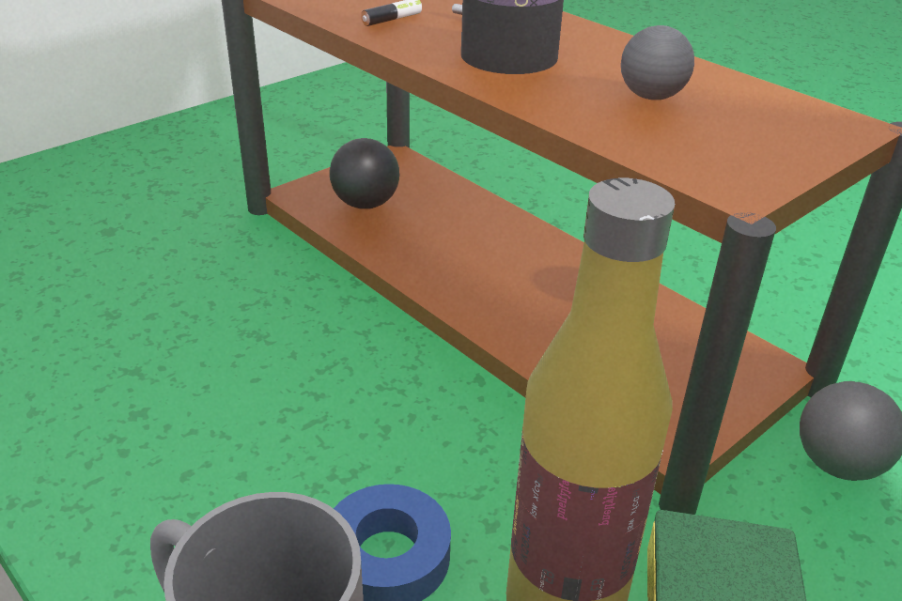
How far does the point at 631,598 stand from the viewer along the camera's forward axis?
0.447 metres

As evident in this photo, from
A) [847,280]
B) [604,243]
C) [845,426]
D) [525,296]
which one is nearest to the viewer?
[604,243]

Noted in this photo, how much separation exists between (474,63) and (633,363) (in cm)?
26.1

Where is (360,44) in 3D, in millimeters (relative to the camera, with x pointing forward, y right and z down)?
(556, -57, -161)

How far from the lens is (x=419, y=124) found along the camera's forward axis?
2.938ft

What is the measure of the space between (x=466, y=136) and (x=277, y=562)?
57.3 centimetres

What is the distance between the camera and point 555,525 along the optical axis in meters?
0.375

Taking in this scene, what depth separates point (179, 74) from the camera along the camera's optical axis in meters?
0.890

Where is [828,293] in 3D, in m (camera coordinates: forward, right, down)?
(0.671, 0.287, -0.005)

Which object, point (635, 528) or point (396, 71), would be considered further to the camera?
point (396, 71)

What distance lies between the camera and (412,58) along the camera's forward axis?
53.8 cm

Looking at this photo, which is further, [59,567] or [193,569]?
[59,567]

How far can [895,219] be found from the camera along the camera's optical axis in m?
0.495

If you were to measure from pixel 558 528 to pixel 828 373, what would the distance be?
0.272 metres

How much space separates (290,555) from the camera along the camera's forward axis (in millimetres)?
378

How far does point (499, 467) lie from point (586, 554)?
142mm

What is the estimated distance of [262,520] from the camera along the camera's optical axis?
1.193ft
